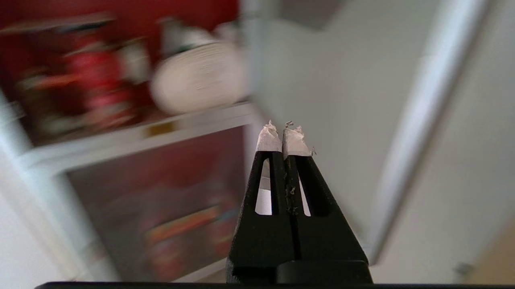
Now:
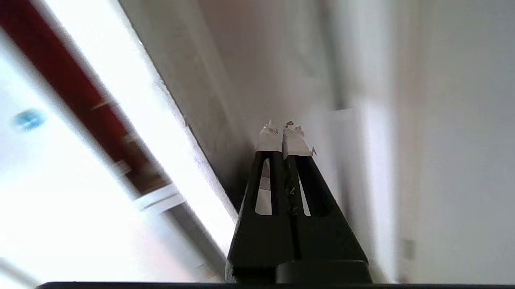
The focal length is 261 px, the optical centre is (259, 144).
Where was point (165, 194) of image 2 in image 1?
[70, 150]
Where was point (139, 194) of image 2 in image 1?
[37, 145]
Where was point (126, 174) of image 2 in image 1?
[23, 121]
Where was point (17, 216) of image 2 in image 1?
out of view
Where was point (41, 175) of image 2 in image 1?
out of view
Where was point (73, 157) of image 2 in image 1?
out of view
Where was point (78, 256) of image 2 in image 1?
out of view
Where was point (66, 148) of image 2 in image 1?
out of view
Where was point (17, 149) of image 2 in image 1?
out of view
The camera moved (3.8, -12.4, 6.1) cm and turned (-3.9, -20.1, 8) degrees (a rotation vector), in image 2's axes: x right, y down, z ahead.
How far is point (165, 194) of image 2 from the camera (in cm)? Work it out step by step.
Match in image 1: (70, 150)
Lens distortion: small
Corrected for the turn = (70, 150) rotated by (3.9, 20.1, -8) degrees = (186, 149)
Parallax in y = 149 - 194 = -45 px
Pixels from centre = 149 - 144 = 5 px
Depth = (focal length · move down - pixels from centre · move ahead) / parallax = (261 · (-12.4) - 5 · 6.1) / (-45) = (-3236.4 - 30.5) / (-45) = -3266.9 / (-45) = 72.6 cm
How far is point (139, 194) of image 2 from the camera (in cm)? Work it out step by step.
Match in image 1: (37, 145)
Lens distortion: small
Corrected for the turn = (37, 145) rotated by (3.9, 20.1, -8) degrees = (163, 148)
Parallax in y = 148 - 194 = -46 px
Pixels from centre = 148 - 144 = 4 px
Depth = (focal length · move down - pixels from centre · move ahead) / parallax = (261 · (-12.4) - 4 · 6.1) / (-46) = (-3236.4 - 24.4) / (-46) = -3260.8 / (-46) = 70.9 cm
